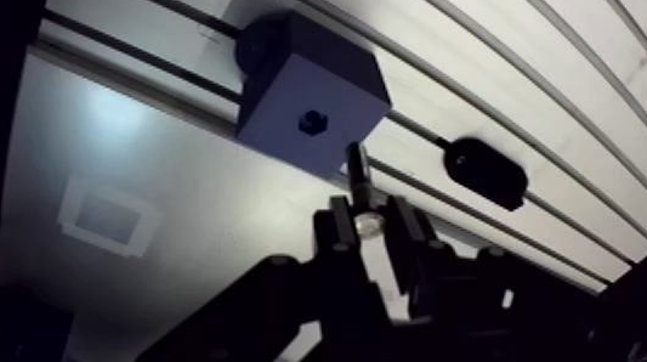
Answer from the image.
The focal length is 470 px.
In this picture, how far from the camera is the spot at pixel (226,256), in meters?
0.475 meters or so.
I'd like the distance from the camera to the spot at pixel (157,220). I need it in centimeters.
Looks like 43.0 centimeters.
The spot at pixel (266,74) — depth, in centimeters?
I'd estimate 29.6 centimeters.
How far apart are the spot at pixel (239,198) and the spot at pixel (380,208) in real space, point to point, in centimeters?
Best guess: 26.4 centimeters.
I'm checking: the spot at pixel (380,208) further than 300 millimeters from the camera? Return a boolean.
false
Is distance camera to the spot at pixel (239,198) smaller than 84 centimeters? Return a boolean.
true
